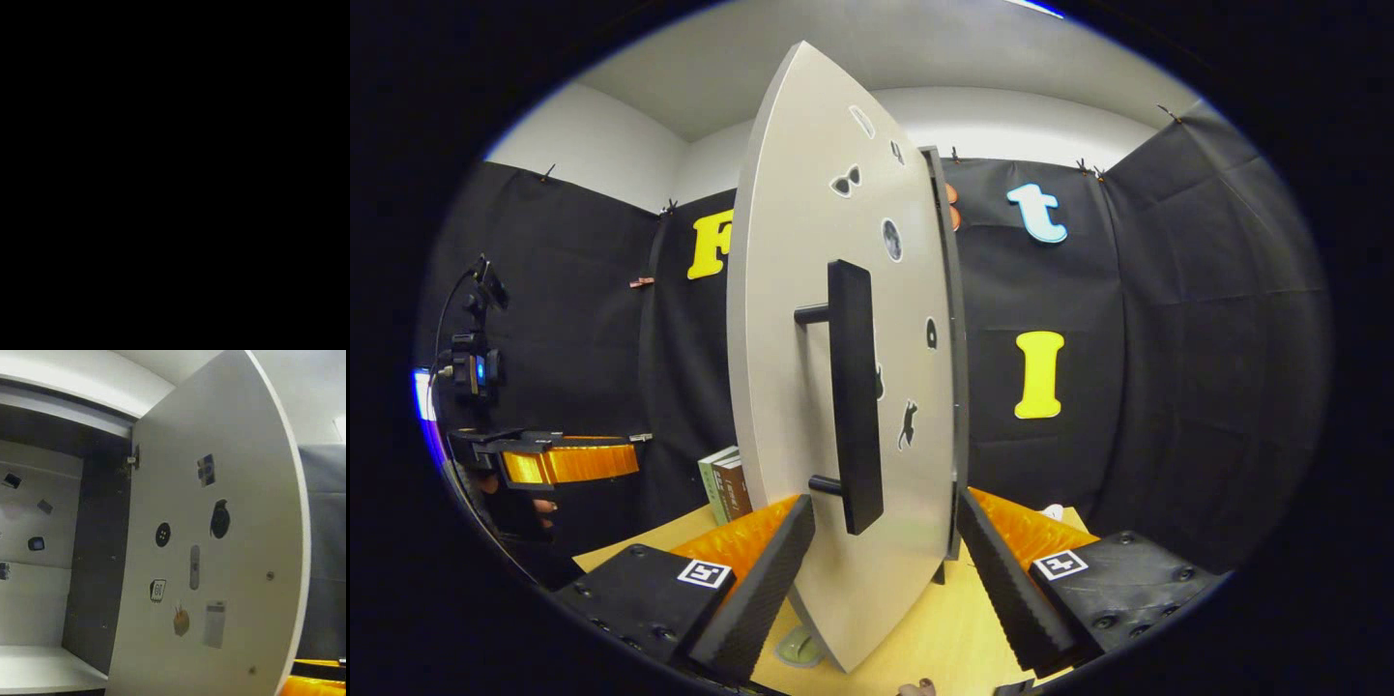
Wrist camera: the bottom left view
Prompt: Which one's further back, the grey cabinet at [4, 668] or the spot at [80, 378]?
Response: spot at [80, 378]

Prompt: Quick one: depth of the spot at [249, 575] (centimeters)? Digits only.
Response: 34.1

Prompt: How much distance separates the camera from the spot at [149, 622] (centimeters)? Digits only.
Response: 44.6

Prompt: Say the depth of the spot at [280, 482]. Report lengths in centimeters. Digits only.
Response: 33.8

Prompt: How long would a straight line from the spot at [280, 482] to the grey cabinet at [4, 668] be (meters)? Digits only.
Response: 0.586

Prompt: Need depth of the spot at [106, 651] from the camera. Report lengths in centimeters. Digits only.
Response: 52.4

